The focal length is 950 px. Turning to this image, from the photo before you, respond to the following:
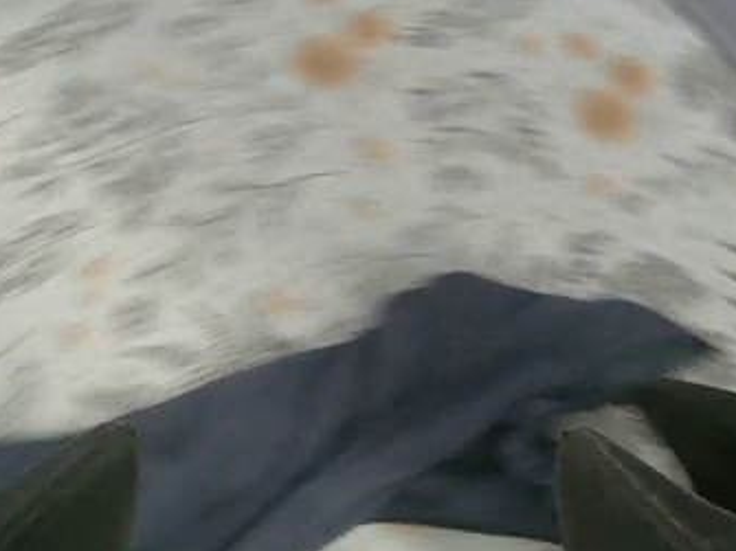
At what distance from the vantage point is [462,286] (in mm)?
539

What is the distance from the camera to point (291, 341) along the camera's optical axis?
0.505 meters

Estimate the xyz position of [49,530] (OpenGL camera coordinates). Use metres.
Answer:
(-0.036, -0.029, -0.106)

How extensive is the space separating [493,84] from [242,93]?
0.525 feet

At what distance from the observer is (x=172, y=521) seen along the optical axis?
449mm

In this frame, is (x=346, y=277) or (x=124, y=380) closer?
(x=124, y=380)

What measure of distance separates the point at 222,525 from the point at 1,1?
329 millimetres

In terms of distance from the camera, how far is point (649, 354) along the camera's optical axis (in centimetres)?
53.8

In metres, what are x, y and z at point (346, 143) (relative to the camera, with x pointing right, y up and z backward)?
(-0.013, 0.077, -0.564)

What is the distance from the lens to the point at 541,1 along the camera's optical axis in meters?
0.646

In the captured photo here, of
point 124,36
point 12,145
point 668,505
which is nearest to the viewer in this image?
point 668,505

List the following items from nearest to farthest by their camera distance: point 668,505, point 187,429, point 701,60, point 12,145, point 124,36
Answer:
point 668,505 < point 187,429 < point 12,145 < point 124,36 < point 701,60

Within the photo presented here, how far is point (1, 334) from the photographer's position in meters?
0.472

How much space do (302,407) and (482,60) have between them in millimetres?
263

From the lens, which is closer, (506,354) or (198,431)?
(198,431)

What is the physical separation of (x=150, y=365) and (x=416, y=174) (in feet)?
0.638

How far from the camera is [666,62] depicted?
0.648 metres

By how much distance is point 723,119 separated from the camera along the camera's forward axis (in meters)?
0.639

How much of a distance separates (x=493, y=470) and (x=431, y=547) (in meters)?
0.052

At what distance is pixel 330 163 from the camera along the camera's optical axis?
555mm

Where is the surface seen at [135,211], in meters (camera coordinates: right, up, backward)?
(-0.127, 0.034, -0.516)

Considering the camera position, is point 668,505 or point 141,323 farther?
point 141,323

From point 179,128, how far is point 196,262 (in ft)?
0.277
